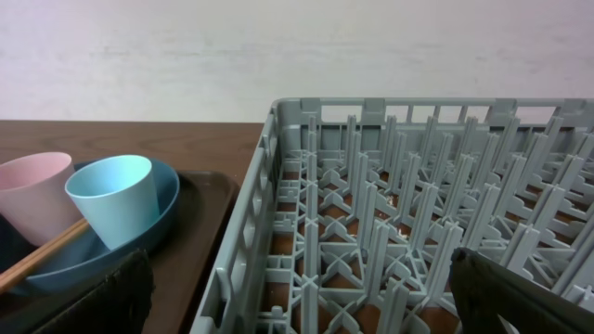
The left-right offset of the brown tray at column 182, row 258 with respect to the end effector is 120 mm to the left.
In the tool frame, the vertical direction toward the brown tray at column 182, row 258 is down.
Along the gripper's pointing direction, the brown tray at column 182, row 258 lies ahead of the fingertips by 177 mm.
